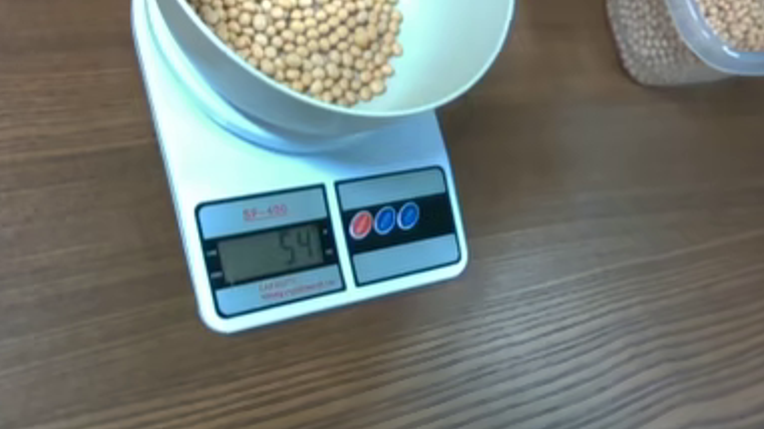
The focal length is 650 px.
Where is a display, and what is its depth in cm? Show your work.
Position in the image: (285, 251)
Opposite edges: (220, 263), (319, 244)
Size in pixels = sqrt((319 - 220)^2 + (263 - 244)^2) = 101 px
Actual size: about 5.0 cm
Distance from the camera = focal length * actual size / size in pixels = 650 * 5.0 / 101 = 32.2 cm
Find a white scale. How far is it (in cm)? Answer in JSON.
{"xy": [321, 217], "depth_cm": 32.8}
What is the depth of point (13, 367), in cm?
27.9
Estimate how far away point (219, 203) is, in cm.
30.6
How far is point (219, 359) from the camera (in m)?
0.32
